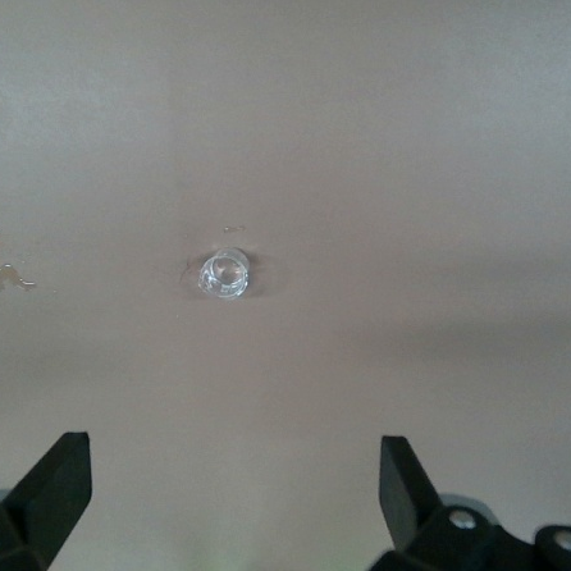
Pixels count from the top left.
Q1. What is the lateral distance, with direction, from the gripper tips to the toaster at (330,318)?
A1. not in frame

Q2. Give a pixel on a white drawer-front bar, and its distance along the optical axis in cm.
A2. white drawer-front bar not found

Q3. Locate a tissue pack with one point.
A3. no tissue pack in view

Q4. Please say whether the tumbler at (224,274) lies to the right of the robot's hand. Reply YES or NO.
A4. NO

